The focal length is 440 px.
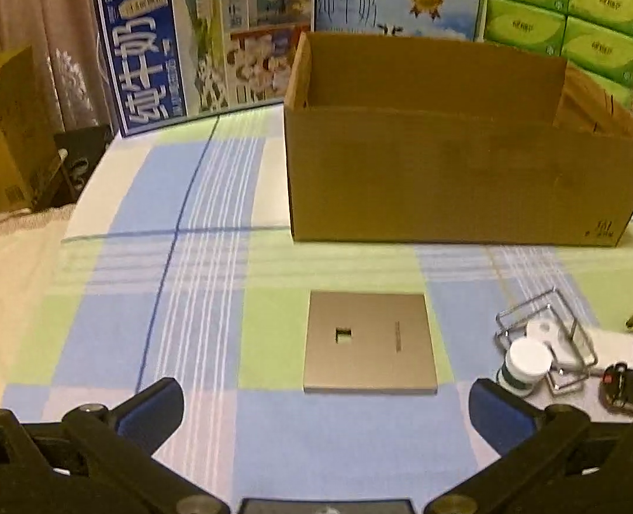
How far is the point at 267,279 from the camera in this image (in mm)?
357

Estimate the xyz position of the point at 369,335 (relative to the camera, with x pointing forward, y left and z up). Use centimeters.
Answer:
(30.1, -3.7, -5.5)

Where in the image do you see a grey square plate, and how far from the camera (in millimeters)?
[372, 341], 297 millimeters

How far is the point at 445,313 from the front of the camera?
0.326 m

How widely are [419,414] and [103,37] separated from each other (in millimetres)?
519

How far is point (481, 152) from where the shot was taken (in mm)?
311

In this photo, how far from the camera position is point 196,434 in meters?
0.253

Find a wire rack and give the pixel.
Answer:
(575, 327)

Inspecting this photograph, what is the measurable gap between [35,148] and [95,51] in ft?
1.946

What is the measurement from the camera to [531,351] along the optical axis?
257mm

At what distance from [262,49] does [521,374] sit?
0.490 meters

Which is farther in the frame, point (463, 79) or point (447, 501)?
point (463, 79)

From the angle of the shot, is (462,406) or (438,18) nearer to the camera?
(462,406)

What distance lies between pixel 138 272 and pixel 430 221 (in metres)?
0.259

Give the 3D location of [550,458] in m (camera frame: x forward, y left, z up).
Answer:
(0.068, -0.045, -0.039)

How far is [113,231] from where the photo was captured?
0.404 metres

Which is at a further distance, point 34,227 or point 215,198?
point 34,227

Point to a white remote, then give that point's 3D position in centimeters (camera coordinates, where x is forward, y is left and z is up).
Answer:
[614,347], at (27.1, -22.8, -6.7)

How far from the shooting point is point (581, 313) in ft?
1.048

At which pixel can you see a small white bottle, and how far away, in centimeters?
(526, 365), 24.9 centimeters

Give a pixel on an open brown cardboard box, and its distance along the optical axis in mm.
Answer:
(456, 181), 334 mm

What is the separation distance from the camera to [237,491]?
0.225m
